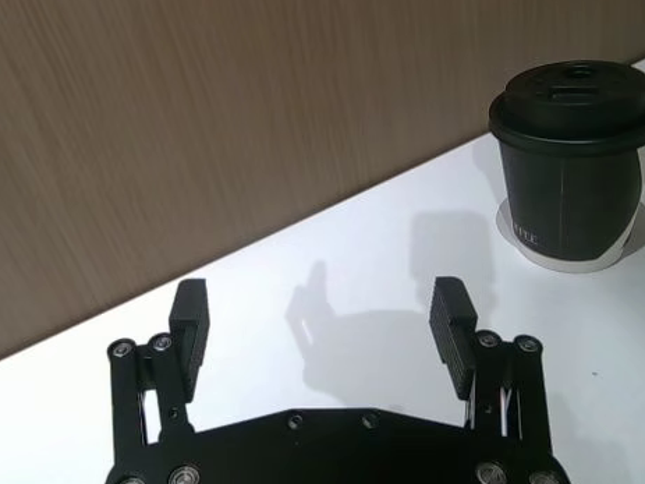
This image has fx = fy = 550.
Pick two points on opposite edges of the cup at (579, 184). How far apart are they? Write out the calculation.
Physical size ~ 12.2 cm
Opposite edges: (579, 60), (579, 271)
Size in pixels = 271 - 60 = 211 px
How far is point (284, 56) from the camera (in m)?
0.380
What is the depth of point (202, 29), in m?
0.346
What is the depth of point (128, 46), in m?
0.330
